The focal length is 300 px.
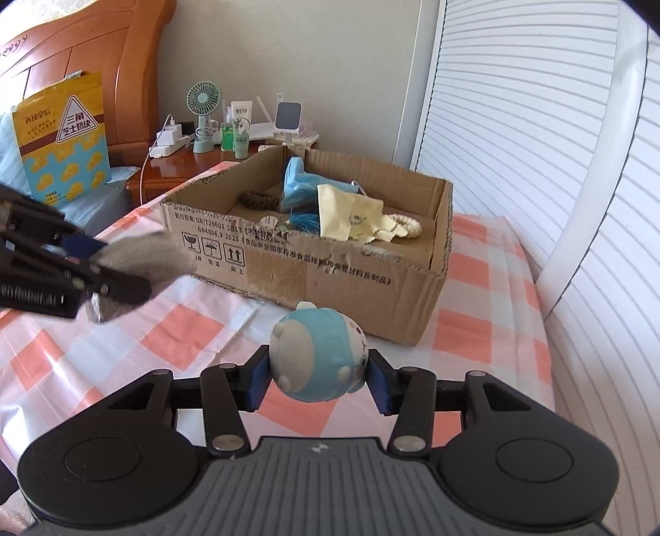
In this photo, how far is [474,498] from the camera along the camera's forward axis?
0.037 m

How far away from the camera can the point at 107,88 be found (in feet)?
2.036

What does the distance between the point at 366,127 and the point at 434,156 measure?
27.3 centimetres

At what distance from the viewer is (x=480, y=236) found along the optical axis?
0.407m

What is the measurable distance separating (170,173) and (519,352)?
77.2 cm

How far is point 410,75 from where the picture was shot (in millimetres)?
801

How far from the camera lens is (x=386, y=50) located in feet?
2.499

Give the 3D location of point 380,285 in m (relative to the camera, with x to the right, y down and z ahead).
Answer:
(0.043, 0.002, 0.215)

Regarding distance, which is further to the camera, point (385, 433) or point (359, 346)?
point (385, 433)

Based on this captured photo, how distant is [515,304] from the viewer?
294 mm

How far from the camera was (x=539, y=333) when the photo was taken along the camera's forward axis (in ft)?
0.866

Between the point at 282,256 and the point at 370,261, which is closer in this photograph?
the point at 370,261

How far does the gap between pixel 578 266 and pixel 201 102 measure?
0.913 m

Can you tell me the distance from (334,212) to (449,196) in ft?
0.446

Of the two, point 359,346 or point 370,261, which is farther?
point 370,261

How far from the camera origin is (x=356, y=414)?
19.7cm

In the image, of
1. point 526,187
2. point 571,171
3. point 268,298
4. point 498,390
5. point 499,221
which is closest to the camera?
point 498,390

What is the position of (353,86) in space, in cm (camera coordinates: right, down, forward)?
(11.2, -63.9, 84.8)

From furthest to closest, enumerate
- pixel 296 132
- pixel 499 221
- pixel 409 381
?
1. pixel 296 132
2. pixel 499 221
3. pixel 409 381

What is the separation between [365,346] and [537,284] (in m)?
0.354

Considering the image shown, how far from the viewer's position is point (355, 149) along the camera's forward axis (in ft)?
3.270

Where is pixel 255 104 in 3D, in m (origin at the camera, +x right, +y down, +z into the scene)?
(-0.211, -0.586, 0.875)

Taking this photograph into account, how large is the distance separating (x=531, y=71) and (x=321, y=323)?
571mm
